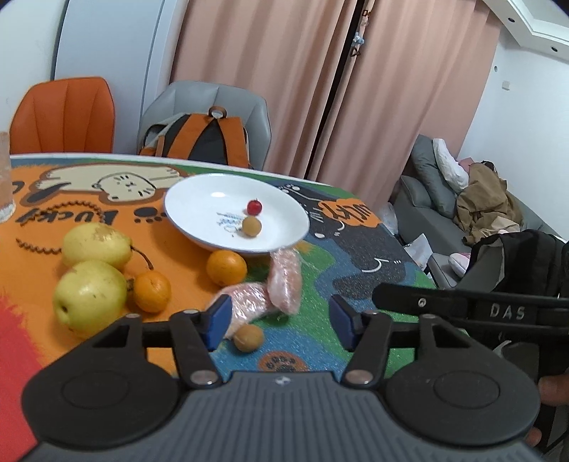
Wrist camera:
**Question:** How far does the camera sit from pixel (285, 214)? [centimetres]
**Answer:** 42 centimetres

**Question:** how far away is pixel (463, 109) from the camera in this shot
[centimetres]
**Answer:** 180 centimetres

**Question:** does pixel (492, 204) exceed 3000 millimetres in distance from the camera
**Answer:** nope

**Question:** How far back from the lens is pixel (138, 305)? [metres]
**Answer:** 0.22 metres

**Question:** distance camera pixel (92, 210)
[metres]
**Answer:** 0.33 metres

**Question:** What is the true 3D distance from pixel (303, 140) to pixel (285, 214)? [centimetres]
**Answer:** 139 centimetres

